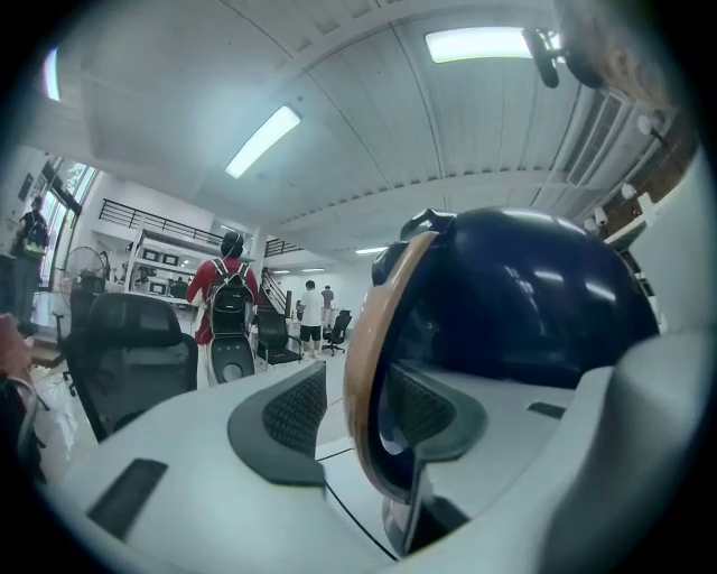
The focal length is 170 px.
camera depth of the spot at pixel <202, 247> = 2.0m
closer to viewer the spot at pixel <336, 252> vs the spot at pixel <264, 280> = the spot at pixel <336, 252>
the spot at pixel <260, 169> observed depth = 1.8m
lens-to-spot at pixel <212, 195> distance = 2.2m
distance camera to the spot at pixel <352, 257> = 5.1m
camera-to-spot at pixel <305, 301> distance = 3.4m
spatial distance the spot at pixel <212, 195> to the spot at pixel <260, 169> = 1.3m
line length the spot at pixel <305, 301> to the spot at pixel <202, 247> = 2.1m
